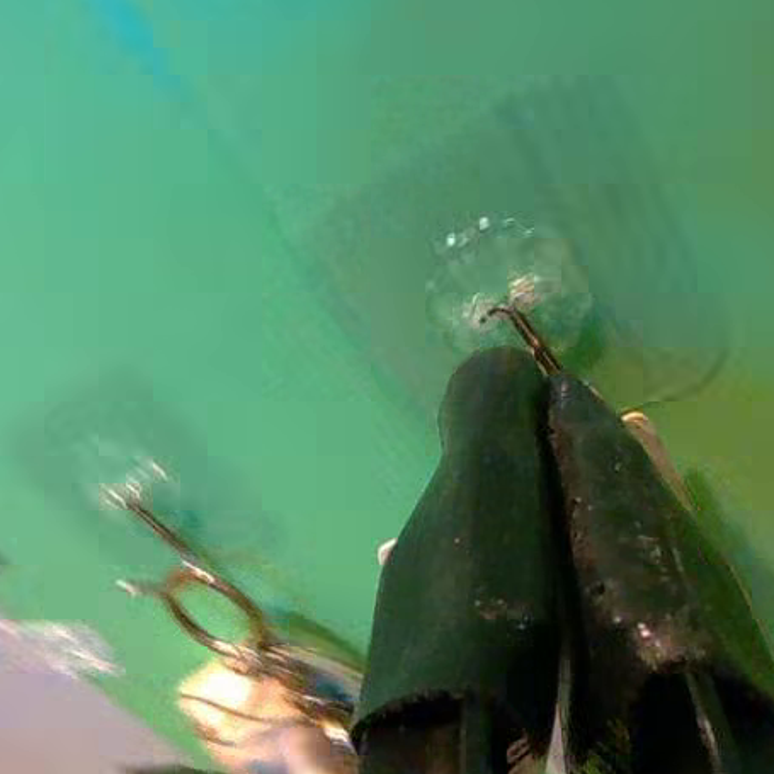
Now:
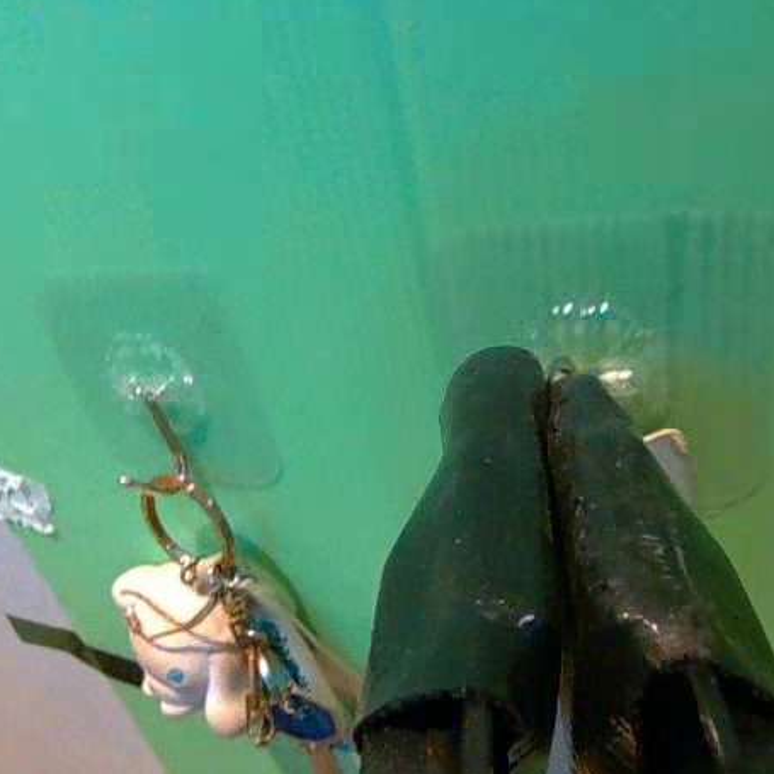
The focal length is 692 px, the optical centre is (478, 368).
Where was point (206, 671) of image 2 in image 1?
[281, 751]
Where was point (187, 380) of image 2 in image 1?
[158, 471]
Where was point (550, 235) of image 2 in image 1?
[394, 175]
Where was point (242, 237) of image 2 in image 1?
[137, 306]
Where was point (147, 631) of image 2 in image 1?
[222, 735]
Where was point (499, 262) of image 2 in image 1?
[364, 225]
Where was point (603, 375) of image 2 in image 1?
[516, 298]
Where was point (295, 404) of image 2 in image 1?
[258, 452]
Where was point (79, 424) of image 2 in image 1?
[93, 554]
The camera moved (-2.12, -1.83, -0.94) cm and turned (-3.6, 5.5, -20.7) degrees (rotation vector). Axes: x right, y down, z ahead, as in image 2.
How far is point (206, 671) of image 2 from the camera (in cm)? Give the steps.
In image 1: (281, 751)
Lens distortion: small
With the camera's turn undone = (281, 751) rotated by (3.6, -5.5, 20.7) degrees = (97, 605)
Parallax in x = 97 - 206 = -109 px
Pixels from centre = 97 - 478 = -381 px
Depth = (focal length * move right - pixels from centre * move ahead) / parallax = (692 * (-2.12) - (-381) * (-0.94)) / (-109) = (-1467.04 - 358.14) / (-109) = -1825.18 / (-109) = 16.7 cm
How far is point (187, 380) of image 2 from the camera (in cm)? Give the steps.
In image 1: (158, 471)
Lens distortion: small
With the camera's turn undone = (158, 471) rotated by (3.6, -5.5, 20.7) degrees = (66, 294)
Parallax in x = 66 - 187 = -121 px
Pixels from centre = 66 - 478 = -412 px
Depth = (focal length * move right - pixels from centre * move ahead) / parallax = (692 * (-2.12) - (-412) * (-0.94)) / (-121) = (-1467.04 - 387.28) / (-121) = -1854.32 / (-121) = 15.3 cm
